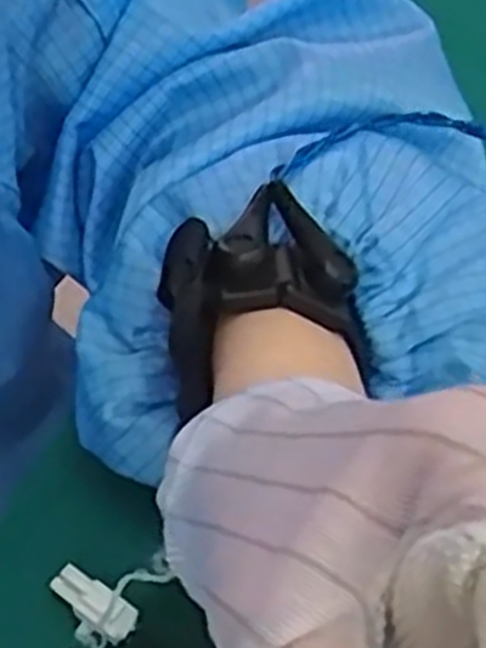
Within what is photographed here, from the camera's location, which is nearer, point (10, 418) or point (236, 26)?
point (236, 26)

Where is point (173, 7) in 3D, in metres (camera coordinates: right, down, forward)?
(-0.023, -0.103, 0.313)

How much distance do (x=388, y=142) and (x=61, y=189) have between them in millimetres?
110

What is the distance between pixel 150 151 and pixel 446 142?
0.327 feet

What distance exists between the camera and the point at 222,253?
24.5cm

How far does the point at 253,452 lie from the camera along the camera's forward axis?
184 mm

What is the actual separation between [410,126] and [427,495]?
17.1cm

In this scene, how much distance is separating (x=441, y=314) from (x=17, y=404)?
176mm

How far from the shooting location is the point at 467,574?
0.13 metres

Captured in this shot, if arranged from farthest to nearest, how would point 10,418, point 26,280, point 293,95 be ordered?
point 10,418 > point 26,280 > point 293,95

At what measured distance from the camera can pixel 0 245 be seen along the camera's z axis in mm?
307

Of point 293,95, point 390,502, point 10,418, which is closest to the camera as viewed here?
point 390,502

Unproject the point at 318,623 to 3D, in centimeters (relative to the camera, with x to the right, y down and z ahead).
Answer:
(1.1, 4.5, 14.5)

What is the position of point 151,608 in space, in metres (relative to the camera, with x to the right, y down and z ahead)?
(-0.026, 0.079, 0.267)

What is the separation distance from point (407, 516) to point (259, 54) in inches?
7.99

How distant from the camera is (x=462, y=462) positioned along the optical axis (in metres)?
0.14

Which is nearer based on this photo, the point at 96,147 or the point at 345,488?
the point at 345,488

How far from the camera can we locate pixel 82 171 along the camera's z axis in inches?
12.72

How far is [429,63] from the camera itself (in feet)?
1.16

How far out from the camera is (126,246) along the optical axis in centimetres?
27.4

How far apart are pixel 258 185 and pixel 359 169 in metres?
0.03

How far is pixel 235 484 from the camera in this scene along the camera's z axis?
180mm

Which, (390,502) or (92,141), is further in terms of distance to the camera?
(92,141)
